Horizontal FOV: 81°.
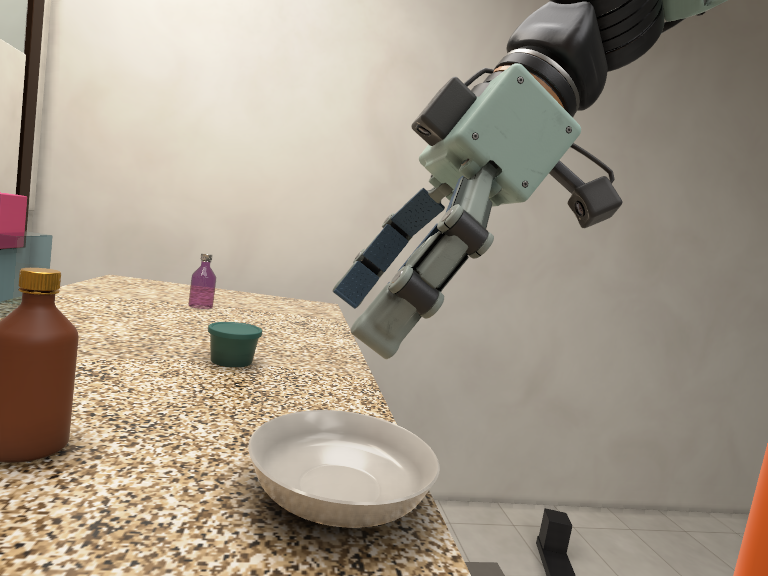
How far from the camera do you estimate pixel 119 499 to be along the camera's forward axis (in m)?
0.376

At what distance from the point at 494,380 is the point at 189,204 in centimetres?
149.8

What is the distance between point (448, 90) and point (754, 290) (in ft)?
8.840

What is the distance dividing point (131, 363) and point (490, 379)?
1662mm

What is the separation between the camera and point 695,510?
239.0 cm

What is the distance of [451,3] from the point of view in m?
1.824

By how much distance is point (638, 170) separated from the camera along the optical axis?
2.071 meters

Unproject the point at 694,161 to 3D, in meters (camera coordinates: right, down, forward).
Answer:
(1.449, -0.591, 2.117)

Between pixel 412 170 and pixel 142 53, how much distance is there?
1.087 metres

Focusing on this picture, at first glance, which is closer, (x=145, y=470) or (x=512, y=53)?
(x=512, y=53)

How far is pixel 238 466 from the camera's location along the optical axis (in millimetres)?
455

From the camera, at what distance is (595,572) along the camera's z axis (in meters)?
1.776

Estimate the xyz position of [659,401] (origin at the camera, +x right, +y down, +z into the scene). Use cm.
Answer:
(137.2, 56.5, 225.8)

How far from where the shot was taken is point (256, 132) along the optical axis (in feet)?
5.759

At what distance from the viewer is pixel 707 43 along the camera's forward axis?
6.725 feet

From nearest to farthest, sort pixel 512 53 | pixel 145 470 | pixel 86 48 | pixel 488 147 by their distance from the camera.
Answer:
pixel 488 147, pixel 512 53, pixel 145 470, pixel 86 48

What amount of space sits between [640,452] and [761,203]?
1359 mm

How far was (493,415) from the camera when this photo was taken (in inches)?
82.73

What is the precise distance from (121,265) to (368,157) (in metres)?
1.045

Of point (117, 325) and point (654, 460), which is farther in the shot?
point (654, 460)

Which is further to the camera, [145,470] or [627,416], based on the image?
[627,416]

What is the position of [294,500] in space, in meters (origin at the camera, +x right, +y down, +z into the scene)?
(-0.070, 0.166, 0.355)

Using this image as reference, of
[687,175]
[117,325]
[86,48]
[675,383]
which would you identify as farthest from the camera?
[675,383]
